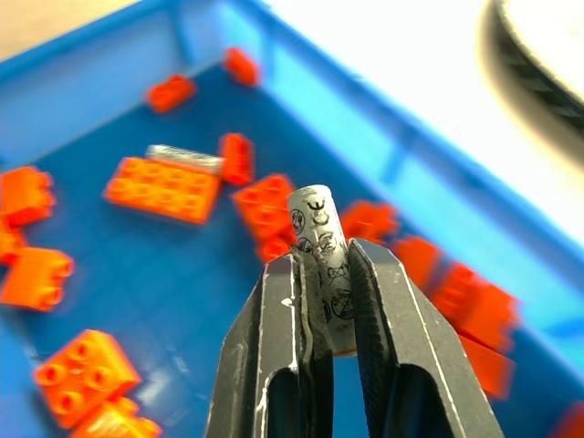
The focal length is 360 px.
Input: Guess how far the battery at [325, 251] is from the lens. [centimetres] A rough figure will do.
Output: The camera is 10 cm from the battery at [325, 251].
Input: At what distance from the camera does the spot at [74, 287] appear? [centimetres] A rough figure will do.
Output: Maybe 20 cm.
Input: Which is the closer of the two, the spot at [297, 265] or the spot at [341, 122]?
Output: Pretty sure it's the spot at [297, 265].
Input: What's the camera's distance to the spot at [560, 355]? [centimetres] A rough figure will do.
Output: Roughly 17 cm from the viewpoint.
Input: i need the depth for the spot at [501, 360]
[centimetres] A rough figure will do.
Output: I'd say 17 cm.
